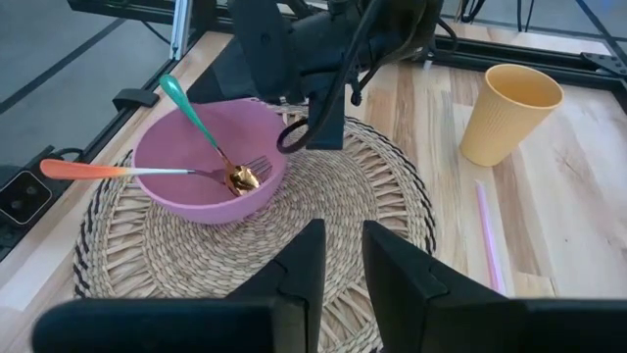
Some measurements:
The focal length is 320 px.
- Gripper needs to go left or right to reach the gold spoon at x=242, y=182? Tell me briefly.
- Left, as far as I can tell.
- Along the line the hand is pointing, how far ahead of the fingertips does the pink stick at x=495, y=275 lie, in inches? No need to be exact. Tell me briefly.
- Estimated 7 inches.
- What direction, left or right, puts the gripper in line with the pink stick at x=495, y=275? Tell me briefly.
- Right.
- How far must the jaws travel forward to reach the level of the gold spoon at x=242, y=182, in inches? No need to be exact. Tell me briefly.
- I'd say 9 inches.
- teleop check: sideways distance from claw to the pink bowl at x=245, y=126, in inches? No need to be exact. Tell me briefly.
- Approximately 3 inches to the left.
- How far must you still advance to be level with the pink bowl at x=245, y=126, in inches? No need to be exact. Tell me briefly.
- The pink bowl at x=245, y=126 is 10 inches ahead.
